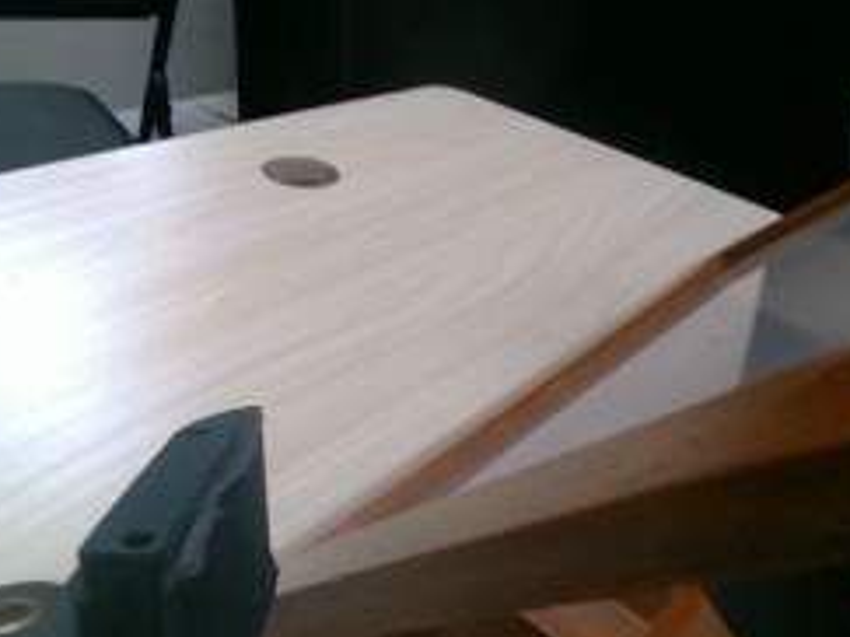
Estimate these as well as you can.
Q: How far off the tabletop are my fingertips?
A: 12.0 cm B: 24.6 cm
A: A: 12.0 cm
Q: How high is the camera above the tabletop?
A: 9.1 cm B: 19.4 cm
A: B: 19.4 cm
